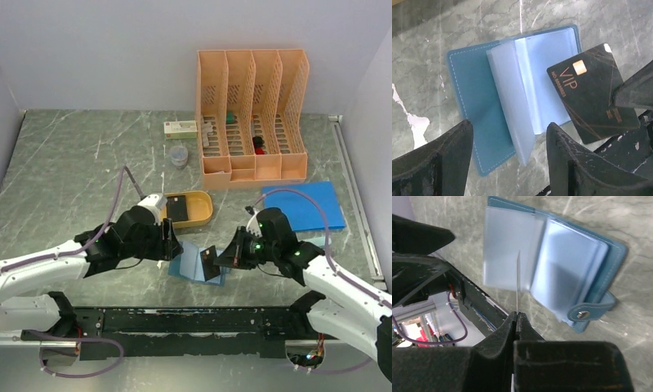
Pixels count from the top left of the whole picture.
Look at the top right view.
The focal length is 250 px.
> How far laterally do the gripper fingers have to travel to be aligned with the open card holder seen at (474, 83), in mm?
I'd say 34 mm to the left.
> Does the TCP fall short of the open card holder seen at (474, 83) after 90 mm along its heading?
Nope.
